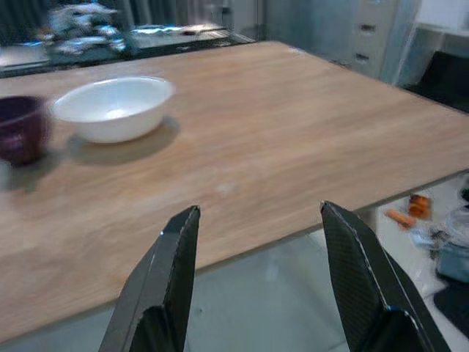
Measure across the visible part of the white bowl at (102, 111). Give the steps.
True span ≈ 12.4 cm
Edges: (58, 118), (165, 103)
Span in the image = sqrt((165 - 58)^2 + (118 - 103)^2) = 108 px
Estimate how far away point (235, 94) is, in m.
0.506
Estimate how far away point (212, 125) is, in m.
0.414
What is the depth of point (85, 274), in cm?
22.3
